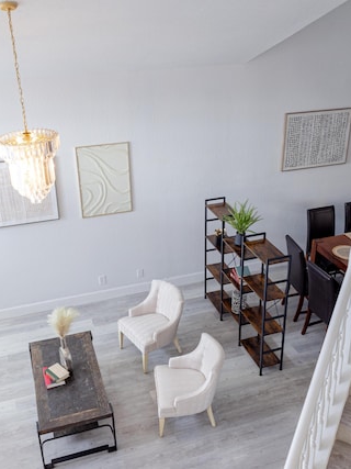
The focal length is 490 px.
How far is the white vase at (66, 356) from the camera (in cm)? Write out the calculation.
Endpoints: (65, 336), (68, 371)
Actual size ~ 32.4 cm
Size in pixels = sqrt((68 - 65)**2 + (371 - 336)**2) = 35 px
Depth = focal length * actual size / size in pixels = 490 * 32.4 / 35 = 453.6 cm
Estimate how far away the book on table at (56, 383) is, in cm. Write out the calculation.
Endpoints: (43, 367), (65, 384)
Actual size ~ 24.4 cm
Size in pixels = sqrt((65 - 43)**2 + (384 - 367)**2) = 28 px
Depth = focal length * actual size / size in pixels = 490 * 24.4 / 28 = 427.0 cm
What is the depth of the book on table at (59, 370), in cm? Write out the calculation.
Endpoints: (51, 365), (65, 379)
Actual size ~ 18.0 cm
Size in pixels = sqrt((65 - 51)**2 + (379 - 365)**2) = 20 px
Depth = focal length * actual size / size in pixels = 490 * 18.0 / 20 = 441.0 cm
